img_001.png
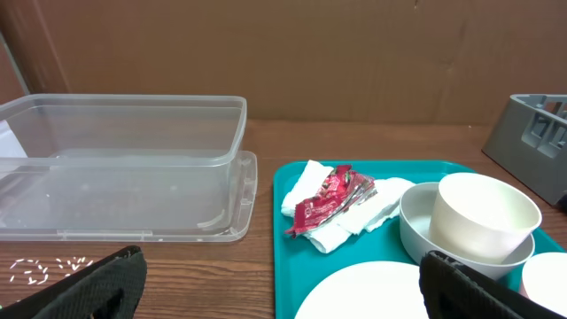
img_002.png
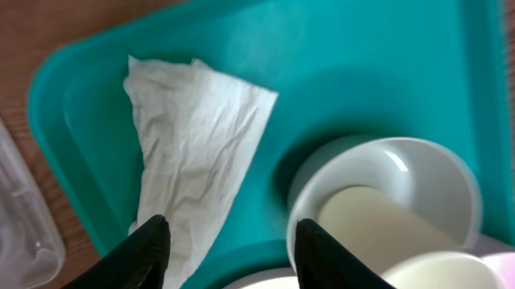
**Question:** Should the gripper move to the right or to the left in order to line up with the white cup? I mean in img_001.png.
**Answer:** right

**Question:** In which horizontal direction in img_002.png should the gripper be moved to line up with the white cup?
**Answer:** right

